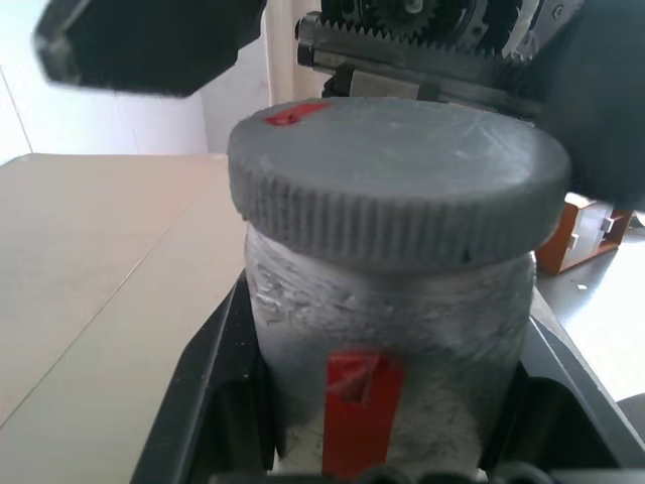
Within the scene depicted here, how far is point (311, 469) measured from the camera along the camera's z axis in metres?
0.068

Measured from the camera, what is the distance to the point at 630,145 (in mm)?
65

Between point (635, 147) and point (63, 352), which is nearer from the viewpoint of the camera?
point (635, 147)

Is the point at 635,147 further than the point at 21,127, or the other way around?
the point at 21,127

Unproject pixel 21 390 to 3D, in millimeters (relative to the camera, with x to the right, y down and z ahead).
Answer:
(-215, 105, 279)

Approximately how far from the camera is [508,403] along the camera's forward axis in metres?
0.065

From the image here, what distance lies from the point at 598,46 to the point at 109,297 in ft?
1.310

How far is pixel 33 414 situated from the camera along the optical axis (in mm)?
261

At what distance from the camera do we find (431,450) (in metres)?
0.063

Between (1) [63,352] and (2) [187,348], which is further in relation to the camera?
(1) [63,352]

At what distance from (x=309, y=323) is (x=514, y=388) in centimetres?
3.6

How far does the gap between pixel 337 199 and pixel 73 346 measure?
345mm

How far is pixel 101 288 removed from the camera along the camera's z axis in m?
0.382

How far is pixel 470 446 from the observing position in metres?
0.065

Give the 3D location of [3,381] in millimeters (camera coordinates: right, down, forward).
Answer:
(-234, 101, 286)

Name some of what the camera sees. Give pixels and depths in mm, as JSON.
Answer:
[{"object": "jar", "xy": [387, 322], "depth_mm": 55}]

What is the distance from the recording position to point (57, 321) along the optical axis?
0.343 meters

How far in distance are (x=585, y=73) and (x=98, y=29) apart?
0.086 m
